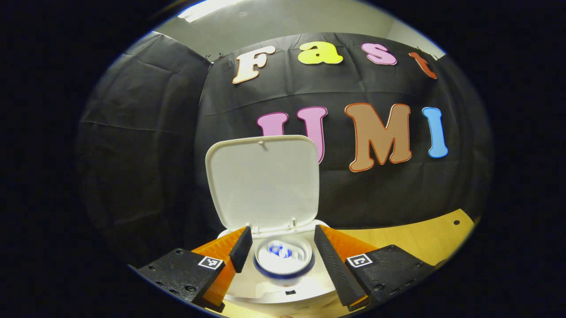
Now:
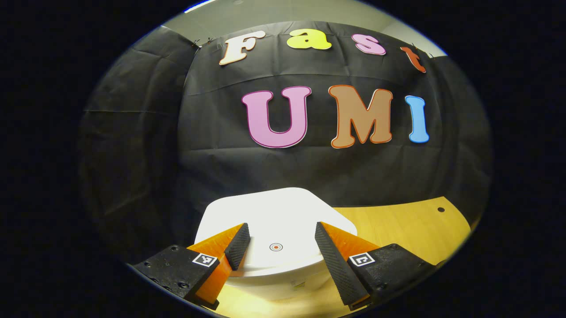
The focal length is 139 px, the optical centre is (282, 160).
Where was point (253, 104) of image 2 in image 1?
[269, 126]
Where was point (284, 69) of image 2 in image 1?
[297, 87]
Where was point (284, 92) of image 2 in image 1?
[299, 114]
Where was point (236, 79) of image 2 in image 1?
[251, 100]
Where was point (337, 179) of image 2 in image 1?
[356, 202]
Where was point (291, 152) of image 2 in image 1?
hidden
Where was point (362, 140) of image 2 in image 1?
[382, 161]
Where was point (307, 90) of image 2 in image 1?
[323, 110]
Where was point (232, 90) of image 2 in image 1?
[247, 111]
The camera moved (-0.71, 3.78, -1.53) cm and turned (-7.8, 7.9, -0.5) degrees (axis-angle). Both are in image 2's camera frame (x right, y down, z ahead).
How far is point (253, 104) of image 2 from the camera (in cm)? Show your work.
In image 1: (269, 126)
Lens distortion: too large to triangulate
Depth by eye ≈ 58.1 cm
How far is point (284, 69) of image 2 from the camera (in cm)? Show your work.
In image 1: (297, 87)
Lens distortion: too large to triangulate
Depth by eye ≈ 51.0 cm
